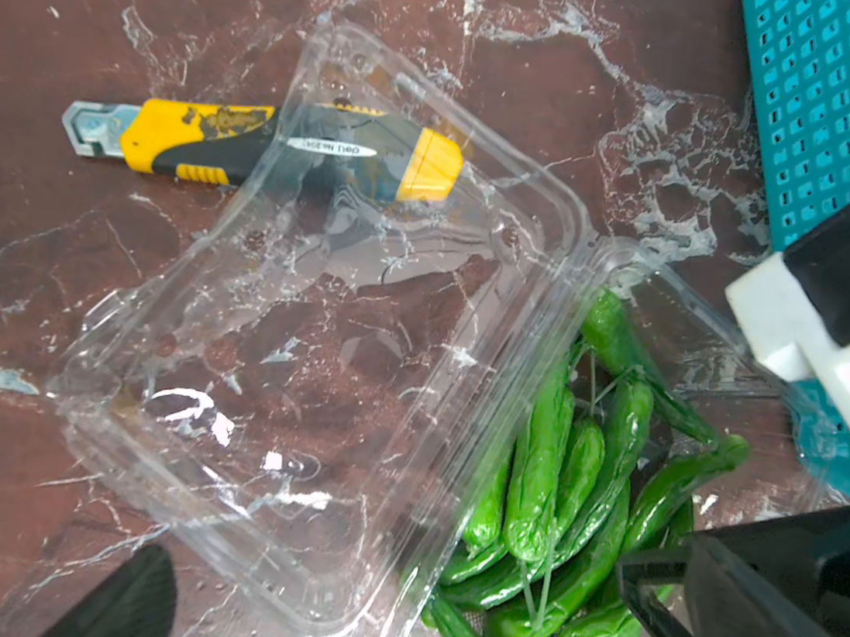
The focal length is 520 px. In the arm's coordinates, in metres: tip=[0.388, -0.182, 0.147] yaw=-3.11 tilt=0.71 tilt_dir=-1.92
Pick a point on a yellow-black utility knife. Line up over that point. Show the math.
Yellow-black utility knife: pixel (400, 161)
Where the gripper would land: (334, 455)
Offset right in the image ≈ 0.022 m
Offset up in the image ≈ 0.113 m
Image right, in the arm's axes = (cos(yaw), sin(yaw)) = (cos(-3.11), sin(-3.11)) = (-1.000, -0.032)
Image up, in the arm's axes = (-sin(yaw), cos(yaw)) = (0.032, -1.000)
Move = offset right × image right + offset up × image up = 0.022 × (-1.000, -0.032) + 0.113 × (0.032, -1.000) = (-0.018, -0.114) m
Goal = tip + move = (0.388, -0.182) + (-0.018, -0.114) = (0.370, -0.296) m
Length of the move = √((-0.018)² + (-0.114)²) = 0.115 m
Lined up before the move (within 0.02 m)? 0.115 ≥ 0.02, so no
